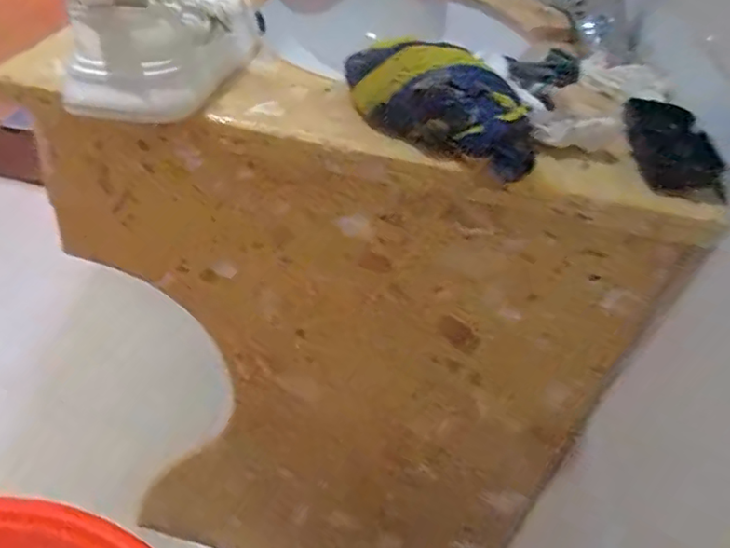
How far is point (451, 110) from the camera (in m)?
0.41
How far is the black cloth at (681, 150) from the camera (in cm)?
46.0
